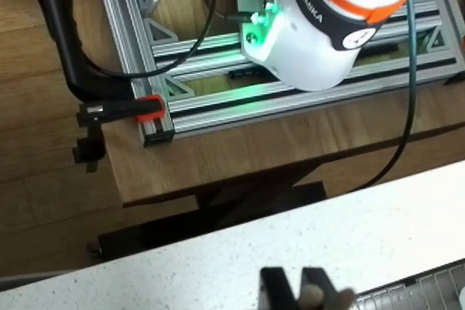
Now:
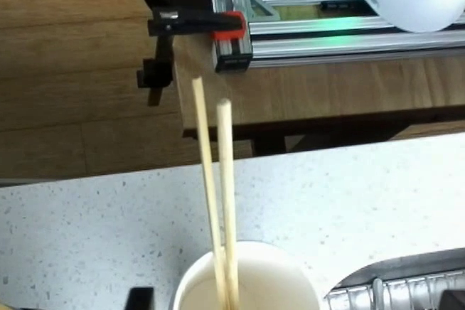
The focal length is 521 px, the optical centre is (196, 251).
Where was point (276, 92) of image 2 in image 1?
[200, 157]
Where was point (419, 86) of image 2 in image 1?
[325, 134]
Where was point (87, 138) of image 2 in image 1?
[31, 191]
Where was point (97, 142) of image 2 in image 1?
[41, 194]
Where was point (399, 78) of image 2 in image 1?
[307, 129]
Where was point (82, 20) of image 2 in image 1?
[10, 78]
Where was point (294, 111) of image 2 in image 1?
[219, 173]
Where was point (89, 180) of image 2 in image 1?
[44, 282]
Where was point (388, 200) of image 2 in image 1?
[304, 259]
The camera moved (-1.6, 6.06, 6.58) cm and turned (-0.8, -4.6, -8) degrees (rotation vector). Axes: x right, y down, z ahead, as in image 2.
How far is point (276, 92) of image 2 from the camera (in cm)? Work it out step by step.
In image 1: (200, 157)
Lens distortion: small
With the camera's turn undone = (200, 157) rotated by (0.8, 4.6, 8) degrees = (256, 153)
Parallax in y = 153 - 92 = 61 px
Pixels from centre = 153 - 251 = -98 px
Depth = (focal length * move down - pixels from centre * move ahead) / parallax = (521 * 6.06 - (-98) * 6.58) / 61 = (3157.26 - (-644.84)) / 61 = 3802.1 / 61 = 62.3 cm
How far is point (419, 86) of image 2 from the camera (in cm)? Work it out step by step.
In image 1: (325, 134)
Lens distortion: small
With the camera's turn undone = (325, 134) rotated by (0.8, 4.6, 8) degrees = (387, 146)
Parallax in y = 146 - 86 = 60 px
Pixels from centre = 146 - 251 = -105 px
Depth = (focal length * move down - pixels from centre * move ahead) / parallax = (521 * 6.06 - (-105) * 6.58) / 60 = (3157.26 - (-690.9)) / 60 = 3848.16 / 60 = 64.1 cm
